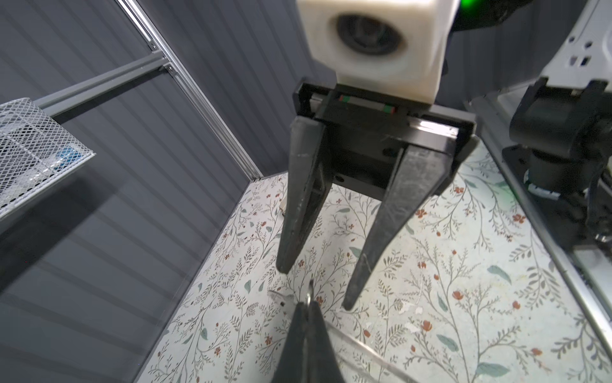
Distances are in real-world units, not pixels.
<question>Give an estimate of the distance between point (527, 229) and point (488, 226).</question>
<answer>41mm</answer>
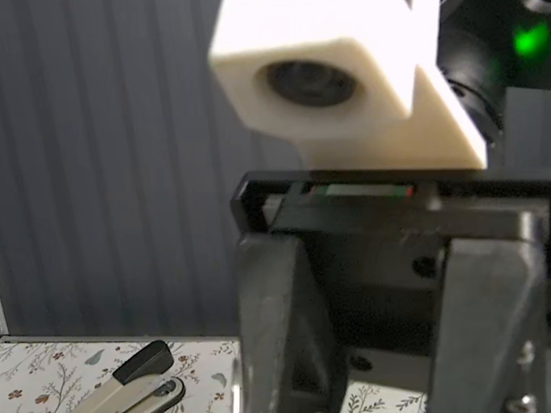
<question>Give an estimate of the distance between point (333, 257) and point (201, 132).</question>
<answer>559mm</answer>
